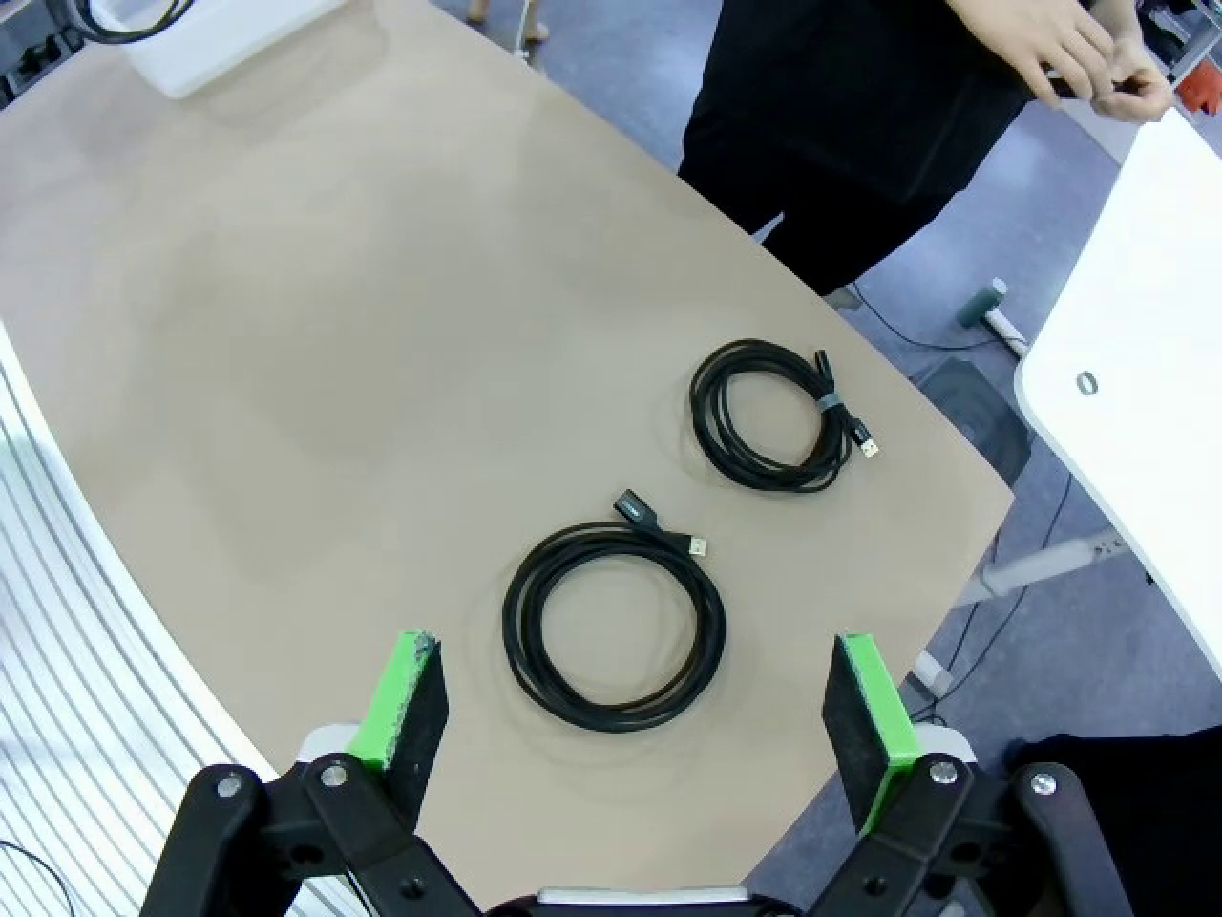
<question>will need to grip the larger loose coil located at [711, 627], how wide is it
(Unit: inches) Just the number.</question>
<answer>6.0</answer>
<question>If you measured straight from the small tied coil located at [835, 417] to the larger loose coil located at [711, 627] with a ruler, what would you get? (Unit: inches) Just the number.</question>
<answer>8.1</answer>
